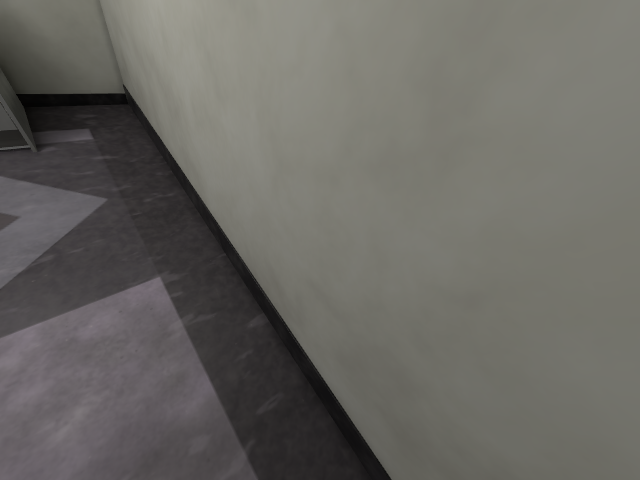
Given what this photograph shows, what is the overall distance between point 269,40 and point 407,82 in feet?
1.261

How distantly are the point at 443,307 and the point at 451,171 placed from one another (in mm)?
250

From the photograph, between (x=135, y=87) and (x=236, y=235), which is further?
(x=135, y=87)

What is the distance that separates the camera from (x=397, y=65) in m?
0.378

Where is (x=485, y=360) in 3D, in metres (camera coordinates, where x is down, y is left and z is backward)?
(0.213, -0.292, -0.438)

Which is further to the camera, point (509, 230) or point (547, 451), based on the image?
point (547, 451)

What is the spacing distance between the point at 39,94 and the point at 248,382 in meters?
2.514

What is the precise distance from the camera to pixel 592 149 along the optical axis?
0.260 m

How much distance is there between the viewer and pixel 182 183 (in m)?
1.664

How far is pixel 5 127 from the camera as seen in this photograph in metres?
1.418

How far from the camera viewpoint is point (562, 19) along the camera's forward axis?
0.246 m

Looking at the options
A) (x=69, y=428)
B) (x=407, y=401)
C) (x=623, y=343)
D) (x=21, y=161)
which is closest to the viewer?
(x=623, y=343)

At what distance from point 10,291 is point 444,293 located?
167.8 cm

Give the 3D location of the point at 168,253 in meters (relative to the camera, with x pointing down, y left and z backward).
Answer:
(0.075, 0.837, -1.370)

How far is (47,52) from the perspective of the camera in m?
1.695

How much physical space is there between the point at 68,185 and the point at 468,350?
2114mm

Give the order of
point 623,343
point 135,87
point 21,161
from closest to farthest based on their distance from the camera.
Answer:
point 623,343
point 21,161
point 135,87

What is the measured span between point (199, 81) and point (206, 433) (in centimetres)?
132.9

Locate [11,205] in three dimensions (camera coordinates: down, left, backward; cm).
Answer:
(-18.2, 162.8, -130.9)

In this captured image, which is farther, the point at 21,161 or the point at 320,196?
the point at 21,161

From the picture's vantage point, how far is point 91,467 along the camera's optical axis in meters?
0.815

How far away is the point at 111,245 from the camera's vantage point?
51.71 inches

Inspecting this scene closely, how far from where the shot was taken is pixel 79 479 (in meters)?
0.793
